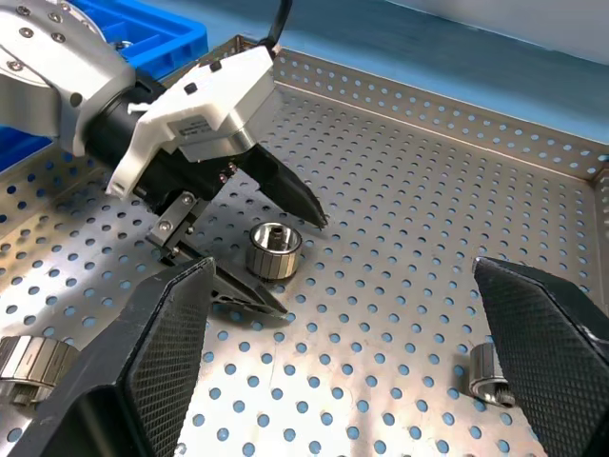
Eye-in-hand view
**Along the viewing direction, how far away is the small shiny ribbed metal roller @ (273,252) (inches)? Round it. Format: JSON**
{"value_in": 9}

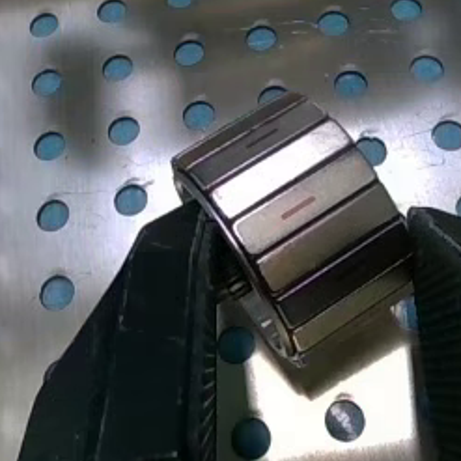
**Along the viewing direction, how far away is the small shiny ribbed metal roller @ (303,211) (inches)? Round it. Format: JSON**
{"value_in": 4}

